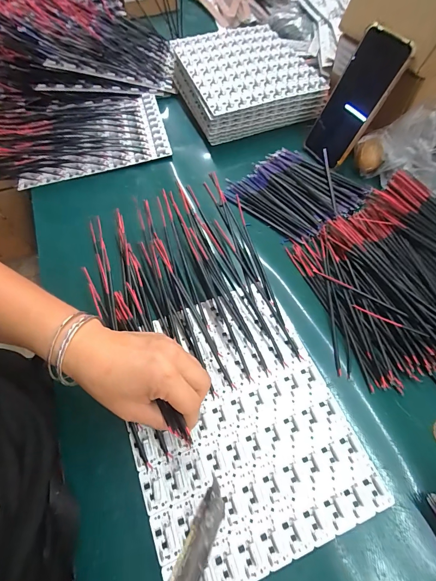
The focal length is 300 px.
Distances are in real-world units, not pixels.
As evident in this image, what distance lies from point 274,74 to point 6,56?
0.493 meters

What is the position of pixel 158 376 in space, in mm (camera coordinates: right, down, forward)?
(-46, 67, 237)

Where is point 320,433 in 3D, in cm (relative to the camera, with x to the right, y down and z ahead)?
(9.6, 13.4, 28.6)

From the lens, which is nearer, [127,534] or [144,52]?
[127,534]

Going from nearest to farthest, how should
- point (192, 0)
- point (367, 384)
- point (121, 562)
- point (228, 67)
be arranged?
point (121, 562) < point (367, 384) < point (228, 67) < point (192, 0)

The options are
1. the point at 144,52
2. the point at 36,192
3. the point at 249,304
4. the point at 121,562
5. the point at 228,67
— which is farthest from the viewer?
the point at 144,52

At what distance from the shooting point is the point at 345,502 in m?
0.257

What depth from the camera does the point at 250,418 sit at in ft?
0.967

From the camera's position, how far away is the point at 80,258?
0.406 metres

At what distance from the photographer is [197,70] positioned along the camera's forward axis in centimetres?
51.2

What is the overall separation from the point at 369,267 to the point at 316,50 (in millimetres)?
474

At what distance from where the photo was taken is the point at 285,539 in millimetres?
247

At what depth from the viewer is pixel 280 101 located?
474mm

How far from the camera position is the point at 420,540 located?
24.3cm

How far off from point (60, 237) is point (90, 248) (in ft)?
0.153

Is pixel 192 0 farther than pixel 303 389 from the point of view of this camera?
Yes

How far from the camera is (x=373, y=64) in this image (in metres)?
0.397

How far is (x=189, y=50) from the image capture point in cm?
54.7

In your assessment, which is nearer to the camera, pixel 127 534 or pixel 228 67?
pixel 127 534

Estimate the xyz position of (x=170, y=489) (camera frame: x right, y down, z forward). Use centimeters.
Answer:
(-4.2, 17.5, 26.9)

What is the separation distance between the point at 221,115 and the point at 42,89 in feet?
1.230

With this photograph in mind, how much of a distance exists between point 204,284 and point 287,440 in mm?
193

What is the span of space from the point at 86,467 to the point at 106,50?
2.228ft
